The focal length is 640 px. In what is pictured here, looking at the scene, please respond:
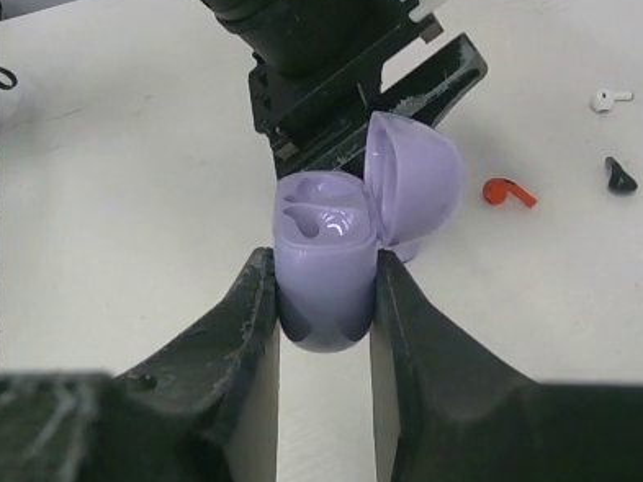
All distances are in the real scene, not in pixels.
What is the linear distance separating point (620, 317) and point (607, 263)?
1.41 inches

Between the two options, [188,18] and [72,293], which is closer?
[72,293]

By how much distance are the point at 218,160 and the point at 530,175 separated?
8.38 inches

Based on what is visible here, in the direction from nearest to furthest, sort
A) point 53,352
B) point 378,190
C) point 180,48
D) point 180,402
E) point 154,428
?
point 154,428
point 180,402
point 378,190
point 53,352
point 180,48

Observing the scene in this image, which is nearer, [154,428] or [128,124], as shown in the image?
[154,428]

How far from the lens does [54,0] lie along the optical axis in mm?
717

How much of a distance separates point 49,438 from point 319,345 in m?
0.092

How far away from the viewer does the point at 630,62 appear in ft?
1.539

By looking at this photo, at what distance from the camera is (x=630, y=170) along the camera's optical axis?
0.396 meters

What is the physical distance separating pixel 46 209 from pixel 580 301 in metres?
0.346

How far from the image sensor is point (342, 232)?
0.121 meters

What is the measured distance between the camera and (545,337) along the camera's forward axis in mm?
328

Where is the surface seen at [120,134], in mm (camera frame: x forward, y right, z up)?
(484, -154, 82)

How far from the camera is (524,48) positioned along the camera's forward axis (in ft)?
1.629

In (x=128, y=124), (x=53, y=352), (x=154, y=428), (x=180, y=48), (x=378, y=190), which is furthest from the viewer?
(x=180, y=48)

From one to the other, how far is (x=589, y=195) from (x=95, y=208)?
0.321 meters

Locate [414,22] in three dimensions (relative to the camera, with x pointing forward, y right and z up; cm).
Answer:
(24.9, 3.8, 8.8)

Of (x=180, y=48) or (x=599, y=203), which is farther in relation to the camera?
(x=180, y=48)

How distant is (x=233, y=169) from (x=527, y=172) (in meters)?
0.198

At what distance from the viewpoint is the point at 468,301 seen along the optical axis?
0.348 metres

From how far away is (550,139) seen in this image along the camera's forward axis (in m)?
0.424

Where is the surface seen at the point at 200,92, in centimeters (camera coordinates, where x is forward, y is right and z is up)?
(50.9, -9.8, 12.1)

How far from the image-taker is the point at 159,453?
4.9cm
